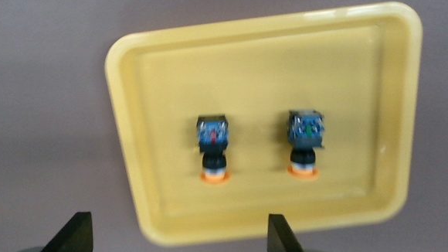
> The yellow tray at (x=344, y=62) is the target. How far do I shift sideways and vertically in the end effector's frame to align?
6.9 in to the right, 3.8 in up
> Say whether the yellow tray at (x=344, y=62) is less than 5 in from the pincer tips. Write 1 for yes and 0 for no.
0
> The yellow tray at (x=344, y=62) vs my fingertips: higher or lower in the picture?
higher
